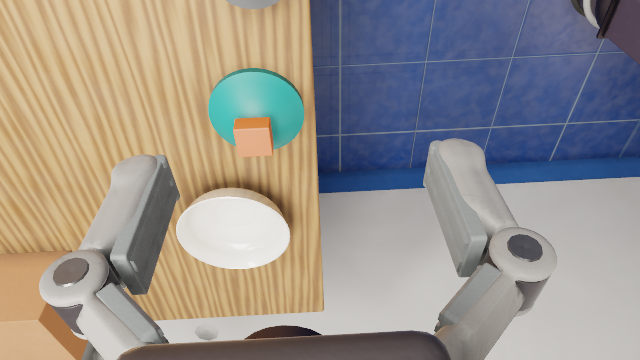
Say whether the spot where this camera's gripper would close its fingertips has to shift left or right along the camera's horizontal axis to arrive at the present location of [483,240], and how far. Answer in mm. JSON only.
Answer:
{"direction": "right", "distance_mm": 40}

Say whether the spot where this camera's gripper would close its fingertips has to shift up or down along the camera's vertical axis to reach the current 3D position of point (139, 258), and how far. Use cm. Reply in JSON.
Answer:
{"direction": "down", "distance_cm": 2.1}

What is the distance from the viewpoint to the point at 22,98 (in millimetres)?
565

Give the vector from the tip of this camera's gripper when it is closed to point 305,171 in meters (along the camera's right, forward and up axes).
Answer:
(-0.017, 0.554, 0.010)

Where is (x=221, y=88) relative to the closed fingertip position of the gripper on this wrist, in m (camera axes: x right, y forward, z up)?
(-0.121, 0.431, 0.114)

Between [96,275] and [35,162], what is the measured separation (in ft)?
2.207

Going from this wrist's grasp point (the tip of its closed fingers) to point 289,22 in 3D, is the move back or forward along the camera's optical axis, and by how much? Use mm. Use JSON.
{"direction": "forward", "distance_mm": 390}

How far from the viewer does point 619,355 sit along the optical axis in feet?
4.028

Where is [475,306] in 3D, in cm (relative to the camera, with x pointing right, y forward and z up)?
(2.9, 7.9, -2.3)

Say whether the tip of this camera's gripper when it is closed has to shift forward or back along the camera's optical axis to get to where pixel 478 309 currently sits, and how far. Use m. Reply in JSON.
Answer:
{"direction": "back", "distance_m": 0.042}

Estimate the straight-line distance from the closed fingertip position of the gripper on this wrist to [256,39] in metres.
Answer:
0.442

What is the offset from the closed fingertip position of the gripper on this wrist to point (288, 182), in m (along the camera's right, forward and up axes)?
(-0.045, 0.569, -0.008)

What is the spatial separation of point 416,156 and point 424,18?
587 mm

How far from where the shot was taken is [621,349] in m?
1.240

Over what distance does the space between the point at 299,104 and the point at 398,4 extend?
3.082ft

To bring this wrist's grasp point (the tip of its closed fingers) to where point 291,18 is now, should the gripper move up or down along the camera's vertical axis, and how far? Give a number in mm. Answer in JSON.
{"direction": "up", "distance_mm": 187}

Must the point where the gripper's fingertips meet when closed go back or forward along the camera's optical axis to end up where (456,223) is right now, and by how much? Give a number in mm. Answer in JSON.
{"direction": "back", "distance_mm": 23}

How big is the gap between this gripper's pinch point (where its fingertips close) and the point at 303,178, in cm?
56.5

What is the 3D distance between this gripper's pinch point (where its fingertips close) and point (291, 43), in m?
0.441

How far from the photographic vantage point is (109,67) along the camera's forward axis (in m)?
0.540
